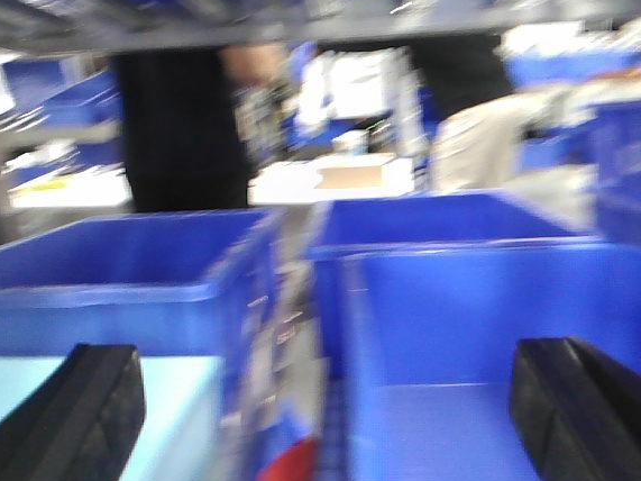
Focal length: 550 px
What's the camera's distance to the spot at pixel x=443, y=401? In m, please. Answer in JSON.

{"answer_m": 0.63}

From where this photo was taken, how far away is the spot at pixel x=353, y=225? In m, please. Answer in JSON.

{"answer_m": 1.03}

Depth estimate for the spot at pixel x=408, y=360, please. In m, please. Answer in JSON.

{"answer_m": 0.66}

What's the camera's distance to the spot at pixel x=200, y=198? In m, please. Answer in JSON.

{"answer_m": 1.22}

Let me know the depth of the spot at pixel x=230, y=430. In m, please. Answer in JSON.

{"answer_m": 0.58}

